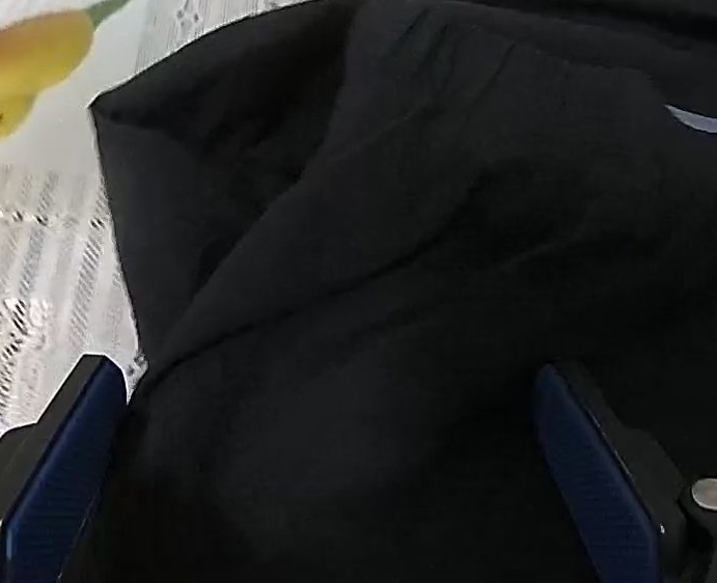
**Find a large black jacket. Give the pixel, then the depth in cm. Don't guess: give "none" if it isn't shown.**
(594,222), 13.7 centimetres

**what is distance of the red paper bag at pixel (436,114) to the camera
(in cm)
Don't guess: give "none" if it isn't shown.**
none

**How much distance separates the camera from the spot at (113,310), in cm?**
Roughly 13.8 centimetres

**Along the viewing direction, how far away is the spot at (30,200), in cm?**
Roughly 14.8 centimetres

